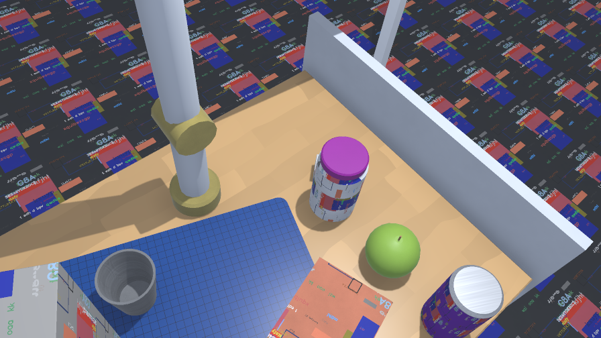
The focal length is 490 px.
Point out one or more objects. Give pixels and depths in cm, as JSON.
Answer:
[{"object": "can", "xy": [462, 303], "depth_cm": 56.6}, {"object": "jar", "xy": [338, 178], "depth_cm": 64.7}, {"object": "cup", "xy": [127, 281], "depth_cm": 65.7}]

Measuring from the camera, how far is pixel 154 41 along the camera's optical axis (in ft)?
1.524

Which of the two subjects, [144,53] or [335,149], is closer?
[335,149]

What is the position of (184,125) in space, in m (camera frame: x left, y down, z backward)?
(0.135, -0.051, -0.565)

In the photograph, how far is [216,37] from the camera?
81.24 inches

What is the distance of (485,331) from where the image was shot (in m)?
1.466

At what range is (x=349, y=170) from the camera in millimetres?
642

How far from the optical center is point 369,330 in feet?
2.132

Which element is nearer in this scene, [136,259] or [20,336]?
[20,336]

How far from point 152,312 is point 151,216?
5.68 inches

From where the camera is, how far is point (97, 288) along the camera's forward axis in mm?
581

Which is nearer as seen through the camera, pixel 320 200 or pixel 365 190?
pixel 320 200

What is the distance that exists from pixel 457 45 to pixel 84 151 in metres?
1.611

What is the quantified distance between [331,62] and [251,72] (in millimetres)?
1167

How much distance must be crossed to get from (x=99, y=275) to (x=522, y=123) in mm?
1797

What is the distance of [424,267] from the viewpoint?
72.0 centimetres

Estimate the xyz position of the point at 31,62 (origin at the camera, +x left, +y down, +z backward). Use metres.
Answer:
(1.047, -0.413, -1.892)

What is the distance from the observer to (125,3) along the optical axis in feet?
6.982
